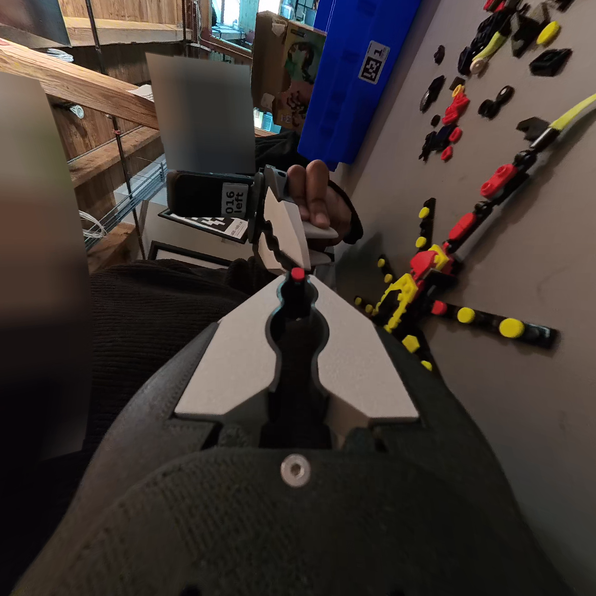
> In terms of distance from the camera, by what margin does the spot at x=228, y=6 exceed the spot at x=192, y=307, in centimetres? Round it.
around 462 cm
> Checking: how far is the spot at x=242, y=209 from my camera right now, in centimetres? Round it.
around 28 cm
> Range to the spot at x=209, y=477, in centimetres? Round it.
around 5 cm
> Tell me how far it is between the spot at x=242, y=209 and the spot at x=20, y=497. Answer in centimetres. Round it.
around 30 cm
> Distance of the spot at x=367, y=61 from the lens, in centimetres? Round it.
around 35 cm
> I want to know how far the spot at x=20, y=497 is from the camera. Answer in centimetres. Round it.
around 18 cm
